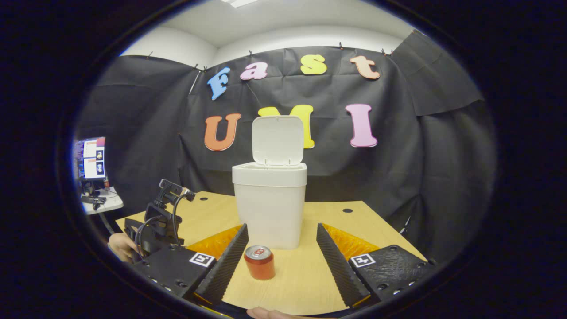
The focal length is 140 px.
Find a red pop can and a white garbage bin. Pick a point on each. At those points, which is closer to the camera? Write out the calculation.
Red pop can: at (259, 262), depth ≈ 22.0 cm
White garbage bin: at (270, 208), depth ≈ 35.8 cm
Depths: 22.0 < 35.8
Closer: red pop can
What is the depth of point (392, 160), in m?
0.68
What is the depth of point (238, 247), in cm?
10.6
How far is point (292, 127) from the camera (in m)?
0.50
